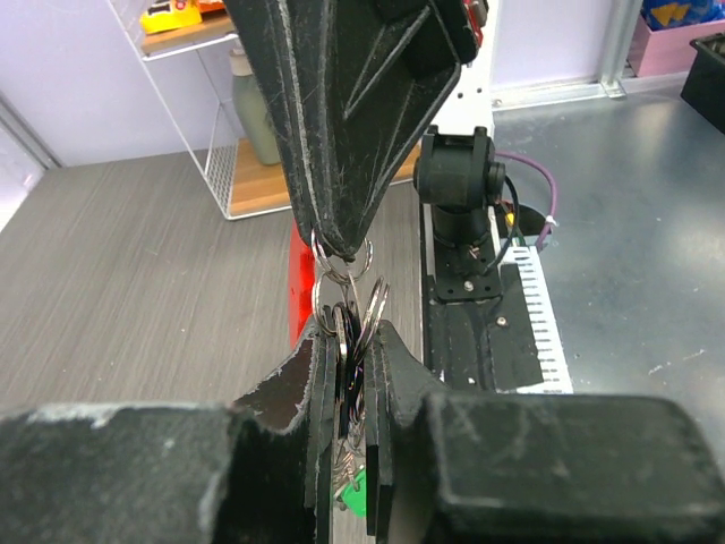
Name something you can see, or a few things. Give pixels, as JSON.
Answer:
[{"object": "thin wire keyring", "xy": [338, 261]}]

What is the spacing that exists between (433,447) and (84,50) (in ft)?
2.85

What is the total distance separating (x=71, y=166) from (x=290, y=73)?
926 millimetres

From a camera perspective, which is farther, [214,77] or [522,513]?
[214,77]

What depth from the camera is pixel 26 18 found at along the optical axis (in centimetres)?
65.5

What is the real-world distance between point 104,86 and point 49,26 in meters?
0.10

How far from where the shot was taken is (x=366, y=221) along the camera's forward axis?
0.13 metres

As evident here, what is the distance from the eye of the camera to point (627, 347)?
425 mm

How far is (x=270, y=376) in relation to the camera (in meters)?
0.09

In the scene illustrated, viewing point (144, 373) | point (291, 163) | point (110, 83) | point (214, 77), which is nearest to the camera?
point (291, 163)

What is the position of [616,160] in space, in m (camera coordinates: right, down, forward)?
(0.332, -0.150, 0.578)

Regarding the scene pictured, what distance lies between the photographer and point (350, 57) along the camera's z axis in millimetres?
121

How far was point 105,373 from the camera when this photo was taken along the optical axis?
1.709ft

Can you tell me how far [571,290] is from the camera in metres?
0.47

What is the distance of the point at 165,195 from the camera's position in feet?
2.36

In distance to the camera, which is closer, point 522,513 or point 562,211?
point 522,513

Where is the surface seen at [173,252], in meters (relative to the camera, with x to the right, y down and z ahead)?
(-0.270, -0.032, 0.631)

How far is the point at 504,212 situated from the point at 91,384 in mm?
539
